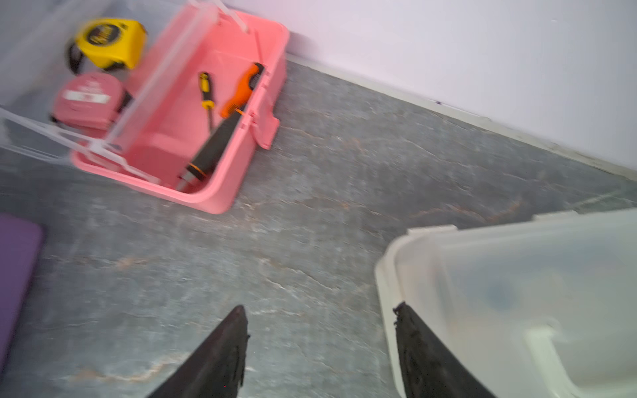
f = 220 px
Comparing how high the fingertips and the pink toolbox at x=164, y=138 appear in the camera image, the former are lower.
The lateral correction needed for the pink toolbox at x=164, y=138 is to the left.
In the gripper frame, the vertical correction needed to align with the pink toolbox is 0.011 meters up.
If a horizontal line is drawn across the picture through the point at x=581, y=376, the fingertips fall above it.
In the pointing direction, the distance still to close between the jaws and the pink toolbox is 0.258 meters.
